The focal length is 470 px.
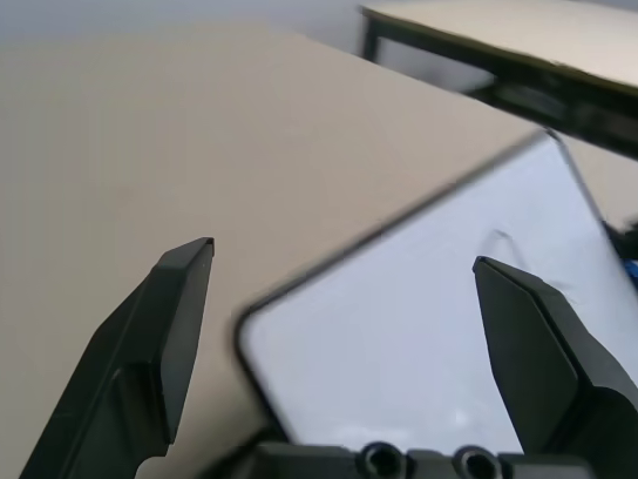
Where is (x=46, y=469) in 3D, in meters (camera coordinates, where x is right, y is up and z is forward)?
(-0.035, -0.030, 0.059)

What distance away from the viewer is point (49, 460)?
0.196ft

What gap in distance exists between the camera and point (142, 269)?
296 millimetres

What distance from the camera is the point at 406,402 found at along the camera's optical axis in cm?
17.1

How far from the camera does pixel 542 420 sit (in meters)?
0.09

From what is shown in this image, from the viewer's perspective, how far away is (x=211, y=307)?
277 millimetres

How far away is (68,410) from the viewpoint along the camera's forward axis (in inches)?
2.63

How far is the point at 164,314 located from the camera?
0.283 ft

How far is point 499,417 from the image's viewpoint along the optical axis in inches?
7.86

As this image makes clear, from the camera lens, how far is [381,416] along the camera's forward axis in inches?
6.43
